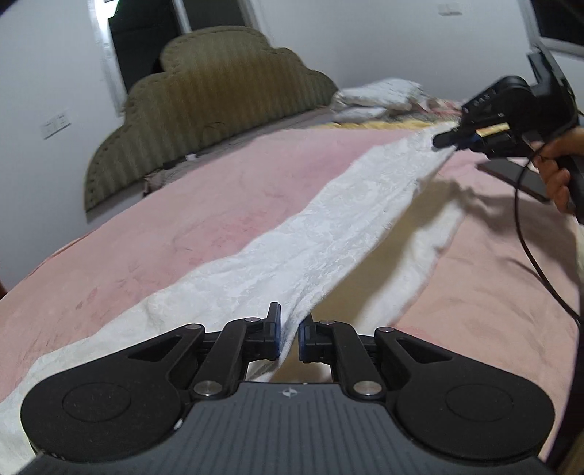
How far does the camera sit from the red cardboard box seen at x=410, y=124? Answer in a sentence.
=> I don't see a red cardboard box.
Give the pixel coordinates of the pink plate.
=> I don't see a pink plate.
